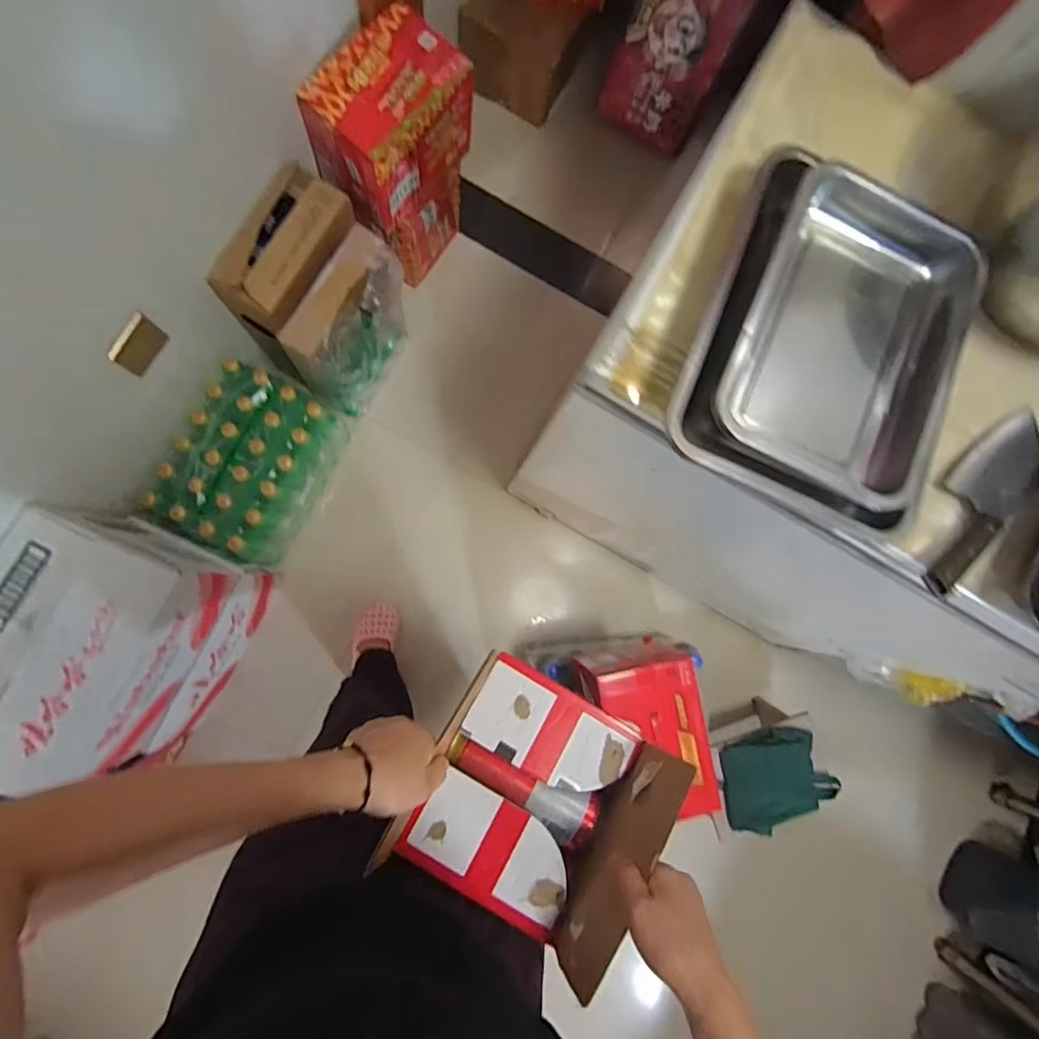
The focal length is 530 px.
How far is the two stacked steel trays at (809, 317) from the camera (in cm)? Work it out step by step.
Endpoints: (871, 179), (760, 483)
True span ≈ 33.1 cm
Apparent span = √((871 − 760)² + (483 − 179)²) = 324 px
Depth = focal length × true span / apparent span = 530 × 33.1 / 324 = 54.1 cm
